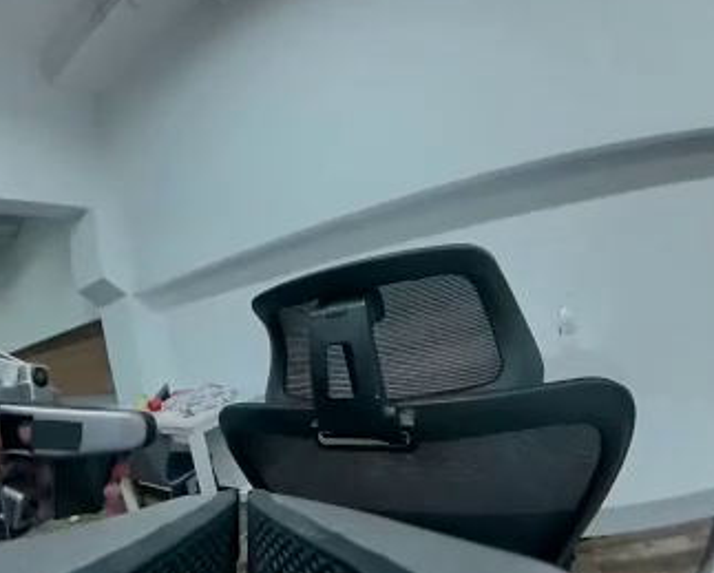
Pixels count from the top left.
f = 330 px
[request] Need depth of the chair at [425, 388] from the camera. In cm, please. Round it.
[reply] 36 cm.
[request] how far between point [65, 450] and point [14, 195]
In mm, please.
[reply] 2082 mm.
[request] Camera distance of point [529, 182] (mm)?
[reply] 1255 mm.
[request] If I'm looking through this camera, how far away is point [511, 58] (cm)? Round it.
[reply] 120 cm.
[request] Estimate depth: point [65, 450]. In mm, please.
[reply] 140 mm.
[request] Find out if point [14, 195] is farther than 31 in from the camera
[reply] Yes.
